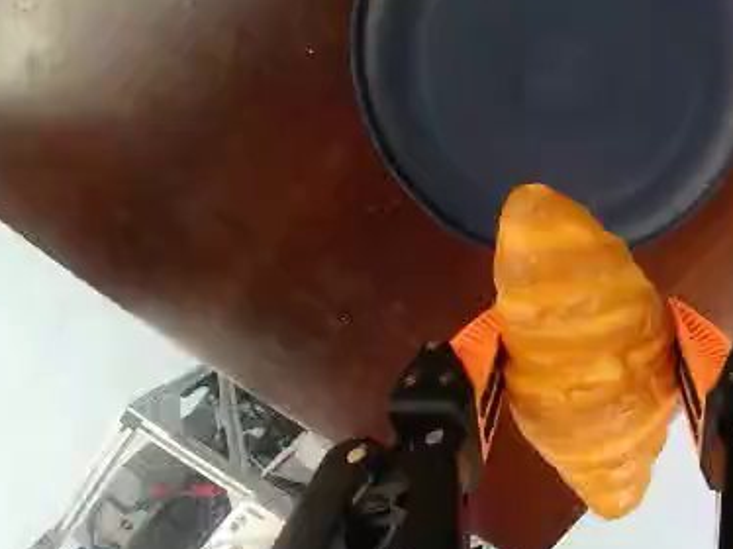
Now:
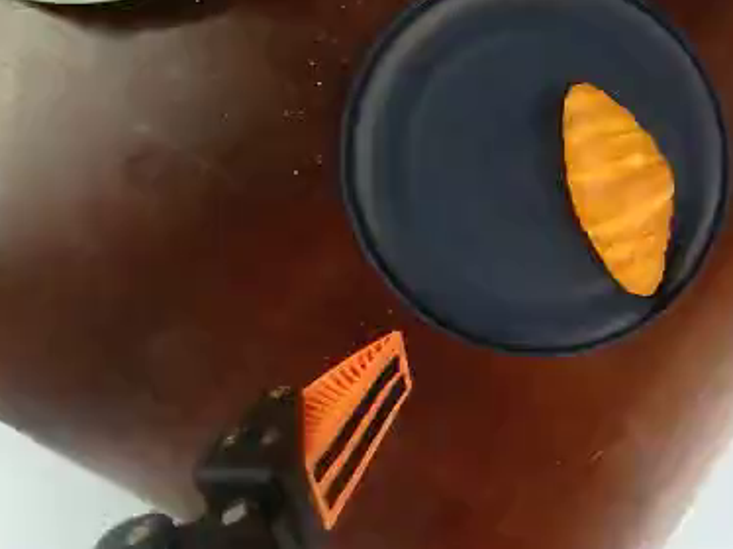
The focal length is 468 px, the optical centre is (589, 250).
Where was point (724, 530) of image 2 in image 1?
hidden
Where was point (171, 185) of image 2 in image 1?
[197, 54]
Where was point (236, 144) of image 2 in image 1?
[256, 17]
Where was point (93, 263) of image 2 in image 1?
[130, 125]
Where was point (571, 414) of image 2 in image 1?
hidden
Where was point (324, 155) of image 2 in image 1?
[339, 36]
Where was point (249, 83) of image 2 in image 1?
out of view
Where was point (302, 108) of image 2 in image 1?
out of view
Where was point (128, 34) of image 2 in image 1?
out of view
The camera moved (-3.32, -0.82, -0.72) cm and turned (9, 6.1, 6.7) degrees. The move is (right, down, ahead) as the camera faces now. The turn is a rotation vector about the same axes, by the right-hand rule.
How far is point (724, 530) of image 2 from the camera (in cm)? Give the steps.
In image 1: hidden, so can't triangulate
Depth by eye ~ 116.9 cm
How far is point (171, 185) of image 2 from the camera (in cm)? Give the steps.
In image 1: (197, 54)
Lens distortion: small
With the camera's turn undone = (197, 54) rotated by (-9, -6.1, -6.7) degrees = (108, 172)
Parallax in x = 108 - 171 = -63 px
Pixels from centre = 108 - 589 = -481 px
Depth = (focal length * move right - pixels from centre * move ahead) / parallax = (468 * (-3.32) - (-481) * (-0.72)) / (-63) = (-1553.76 - 346.32) / (-63) = -1900.08 / (-63) = 30.2 cm
